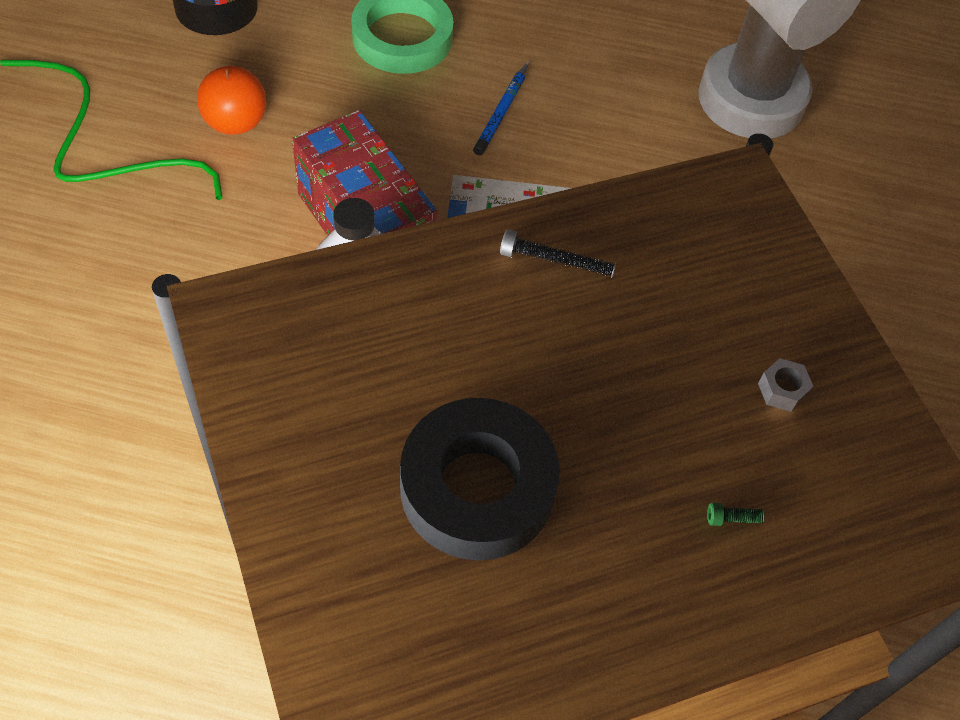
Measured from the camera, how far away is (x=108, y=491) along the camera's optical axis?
0.92m

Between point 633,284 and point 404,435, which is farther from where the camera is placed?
point 633,284

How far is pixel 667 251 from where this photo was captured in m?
0.55

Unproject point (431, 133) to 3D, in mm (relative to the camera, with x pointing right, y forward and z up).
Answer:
(-49, 1149, 229)

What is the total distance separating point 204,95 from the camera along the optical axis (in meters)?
1.09

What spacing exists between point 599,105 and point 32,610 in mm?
726

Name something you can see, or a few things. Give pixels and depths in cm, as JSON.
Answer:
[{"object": "nut", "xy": [789, 375], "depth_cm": 50.7}, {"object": "bolt", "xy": [551, 254], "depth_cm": 52.9}]

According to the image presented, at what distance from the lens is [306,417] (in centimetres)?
48.6

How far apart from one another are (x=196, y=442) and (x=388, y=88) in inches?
17.36

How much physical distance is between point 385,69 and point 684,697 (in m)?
0.89

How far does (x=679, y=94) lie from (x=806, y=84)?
0.424 ft

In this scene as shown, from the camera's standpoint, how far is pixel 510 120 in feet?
3.82

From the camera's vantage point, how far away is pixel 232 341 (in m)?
0.50

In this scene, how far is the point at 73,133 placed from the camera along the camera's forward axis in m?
1.11

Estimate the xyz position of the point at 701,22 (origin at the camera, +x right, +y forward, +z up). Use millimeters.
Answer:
(246, 1259, 375)

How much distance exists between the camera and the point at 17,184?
1082mm

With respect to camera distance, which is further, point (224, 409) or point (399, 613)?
point (224, 409)

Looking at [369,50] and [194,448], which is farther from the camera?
[369,50]
